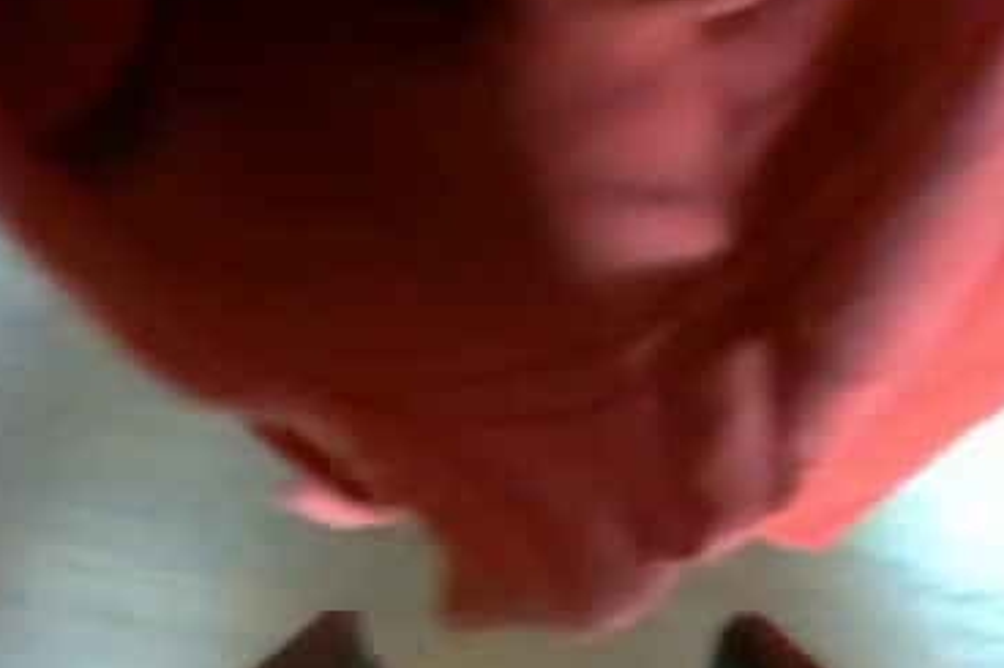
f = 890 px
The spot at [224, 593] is 0.0 cm above the table.
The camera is 13.9 cm above the table.
